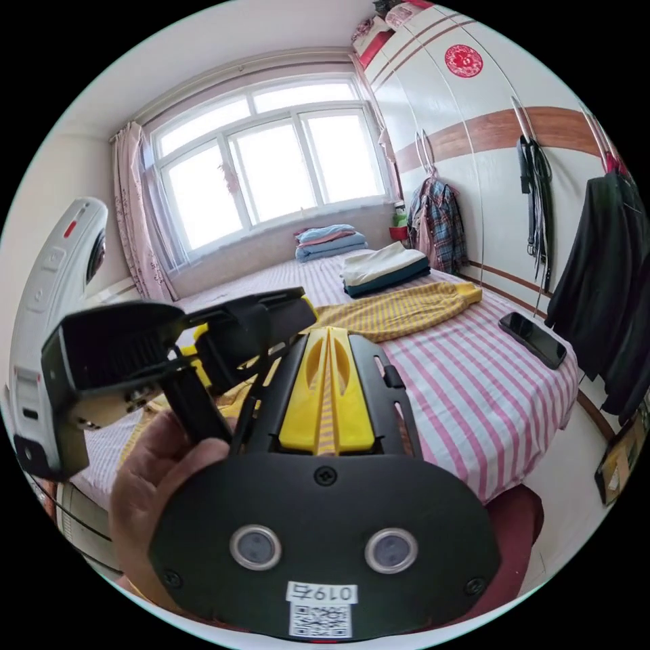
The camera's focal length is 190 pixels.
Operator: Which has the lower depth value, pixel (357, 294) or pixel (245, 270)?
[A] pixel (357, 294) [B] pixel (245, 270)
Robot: A
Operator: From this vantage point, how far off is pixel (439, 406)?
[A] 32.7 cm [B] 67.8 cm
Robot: A
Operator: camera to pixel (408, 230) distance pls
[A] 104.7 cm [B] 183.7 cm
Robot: B
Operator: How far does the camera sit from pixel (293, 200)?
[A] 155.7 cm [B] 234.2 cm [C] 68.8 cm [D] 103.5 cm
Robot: B
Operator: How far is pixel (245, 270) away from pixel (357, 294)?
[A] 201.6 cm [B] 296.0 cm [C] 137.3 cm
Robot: A
